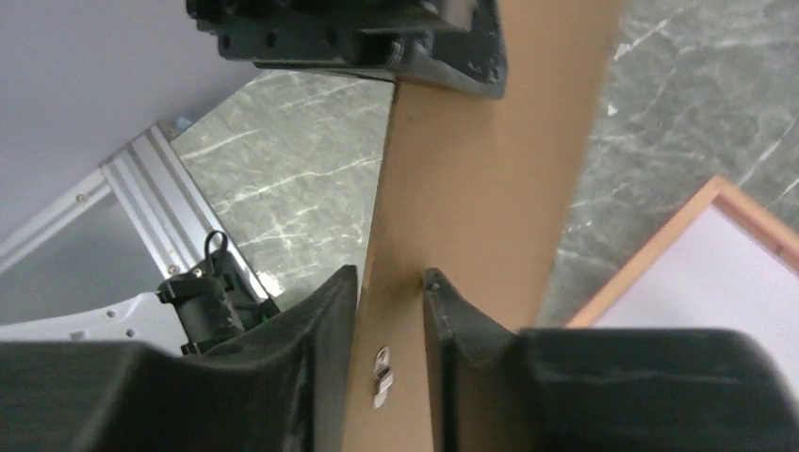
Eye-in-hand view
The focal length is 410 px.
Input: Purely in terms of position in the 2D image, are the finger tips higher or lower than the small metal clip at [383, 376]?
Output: higher
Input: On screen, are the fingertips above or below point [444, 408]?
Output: above
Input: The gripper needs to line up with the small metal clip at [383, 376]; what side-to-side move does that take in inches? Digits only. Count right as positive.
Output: -0.1
